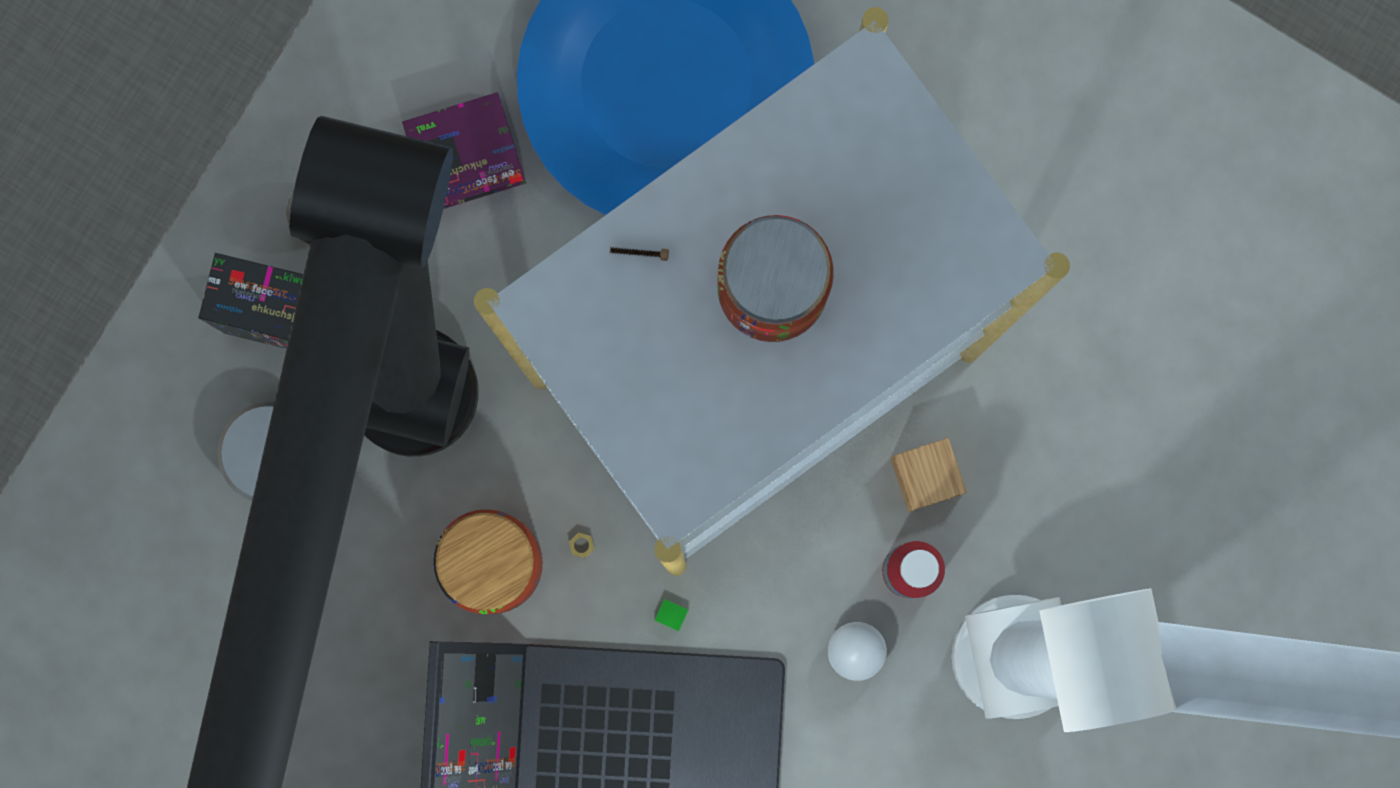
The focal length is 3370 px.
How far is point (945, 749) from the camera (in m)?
2.820
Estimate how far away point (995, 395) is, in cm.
283.9
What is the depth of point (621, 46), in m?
2.855
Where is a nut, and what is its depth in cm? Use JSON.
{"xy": [574, 540], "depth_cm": 282.2}
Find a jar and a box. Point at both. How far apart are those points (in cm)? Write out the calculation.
Jar: pixel (487, 562), depth ≈ 272.5 cm
Box: pixel (473, 146), depth ≈ 282.7 cm
Offset in the image plane ≈ 34.5 cm
Depth offset = 282.7 - 272.5 = 10.2 cm
Straight-line distance = sqrt(offset in the image plane^2 + depth offset^2) = sqrt(34.5^2 + 10.2^2) = 36.0 cm
